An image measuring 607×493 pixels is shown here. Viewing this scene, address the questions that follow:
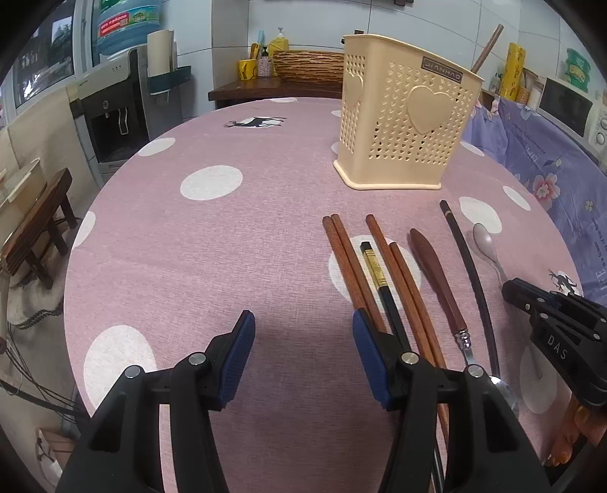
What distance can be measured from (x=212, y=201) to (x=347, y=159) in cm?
14.0

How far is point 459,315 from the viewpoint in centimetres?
13.0

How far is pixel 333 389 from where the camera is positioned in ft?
0.353

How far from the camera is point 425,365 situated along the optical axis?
65 millimetres

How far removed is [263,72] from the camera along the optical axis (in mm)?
811

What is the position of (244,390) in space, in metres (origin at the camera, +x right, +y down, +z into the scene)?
(-0.031, 0.071, 0.104)

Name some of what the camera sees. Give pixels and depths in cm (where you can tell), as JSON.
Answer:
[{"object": "pink dotted tablecloth", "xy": [228, 235], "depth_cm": 17.4}, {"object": "water dispenser", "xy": [114, 114]}, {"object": "woven basket", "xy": [307, 65], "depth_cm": 58.3}, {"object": "cream perforated holder", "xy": [402, 125], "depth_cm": 17.6}, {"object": "wooden-handled utensil", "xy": [436, 273], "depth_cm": 14.9}, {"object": "gold band", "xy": [376, 269]}]

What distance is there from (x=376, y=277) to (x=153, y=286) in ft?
0.513

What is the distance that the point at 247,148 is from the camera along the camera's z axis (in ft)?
0.917

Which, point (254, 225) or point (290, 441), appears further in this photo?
point (254, 225)

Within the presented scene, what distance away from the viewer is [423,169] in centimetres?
22.0

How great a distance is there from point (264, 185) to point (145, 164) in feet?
0.653

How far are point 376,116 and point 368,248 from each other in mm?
113

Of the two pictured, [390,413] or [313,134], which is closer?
[390,413]

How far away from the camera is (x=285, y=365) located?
11.6 centimetres

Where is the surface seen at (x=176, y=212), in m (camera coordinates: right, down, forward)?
(-0.118, -0.039, 0.190)

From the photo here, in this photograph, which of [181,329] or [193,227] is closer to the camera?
[181,329]

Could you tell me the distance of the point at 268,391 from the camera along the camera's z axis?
10.5 cm
